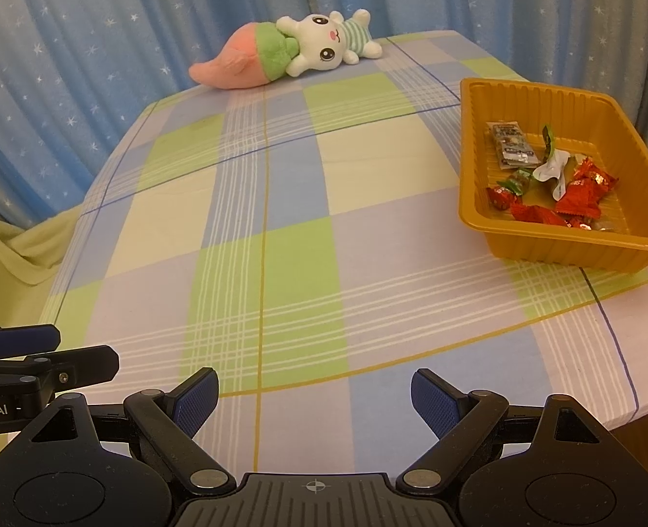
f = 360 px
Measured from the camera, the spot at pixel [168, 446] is 6.3 centimeters away.
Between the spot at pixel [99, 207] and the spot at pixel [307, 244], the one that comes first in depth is the spot at pixel [307, 244].
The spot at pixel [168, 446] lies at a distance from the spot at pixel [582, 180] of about 39.4 centimeters.
